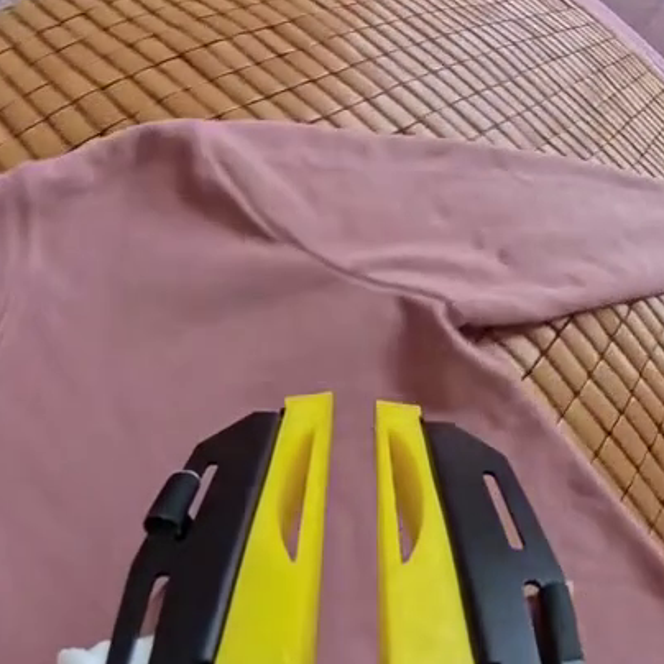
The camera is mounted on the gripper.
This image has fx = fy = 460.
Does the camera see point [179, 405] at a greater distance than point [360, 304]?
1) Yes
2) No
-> 2
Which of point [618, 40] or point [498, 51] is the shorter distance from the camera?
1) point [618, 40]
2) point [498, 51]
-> 2
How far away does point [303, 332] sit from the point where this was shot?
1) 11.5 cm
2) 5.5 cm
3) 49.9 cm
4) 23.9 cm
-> 4
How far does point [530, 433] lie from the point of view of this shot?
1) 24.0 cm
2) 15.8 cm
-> 1
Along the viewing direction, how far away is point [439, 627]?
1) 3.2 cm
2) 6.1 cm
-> 2
